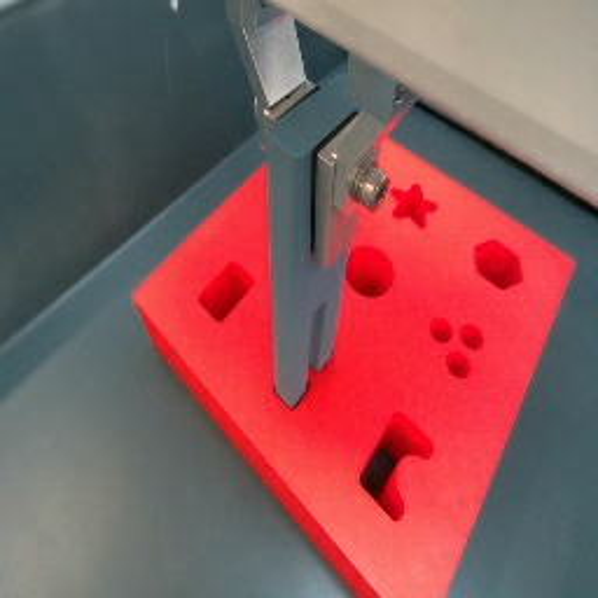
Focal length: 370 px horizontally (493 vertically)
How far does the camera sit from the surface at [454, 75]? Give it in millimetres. 69 mm
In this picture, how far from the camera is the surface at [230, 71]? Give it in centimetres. 36.2 cm
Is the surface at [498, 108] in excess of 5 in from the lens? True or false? False
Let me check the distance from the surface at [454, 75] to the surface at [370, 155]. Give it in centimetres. 4.4 cm
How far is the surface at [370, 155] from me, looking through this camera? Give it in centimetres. 11.3 cm
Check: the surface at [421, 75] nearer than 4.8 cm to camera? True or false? False
